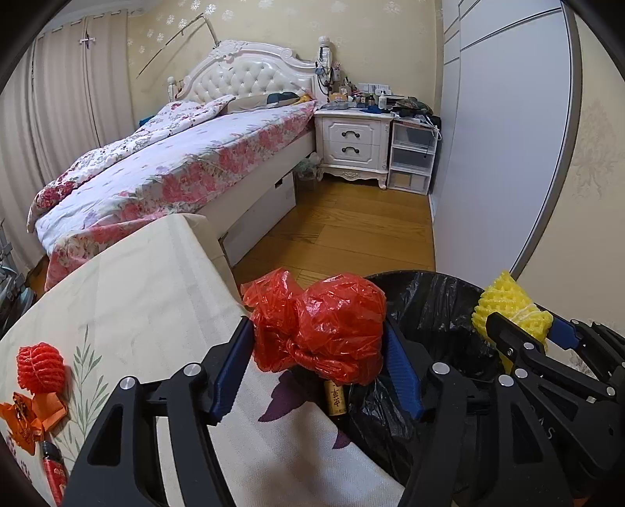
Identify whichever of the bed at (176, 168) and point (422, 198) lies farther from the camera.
Point (422, 198)
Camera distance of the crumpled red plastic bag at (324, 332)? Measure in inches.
3.7 in
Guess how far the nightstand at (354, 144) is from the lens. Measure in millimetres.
1514 mm
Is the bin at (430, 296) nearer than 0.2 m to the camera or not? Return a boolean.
False
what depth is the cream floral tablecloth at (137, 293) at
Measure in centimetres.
19.4 cm
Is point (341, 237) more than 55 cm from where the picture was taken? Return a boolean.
True
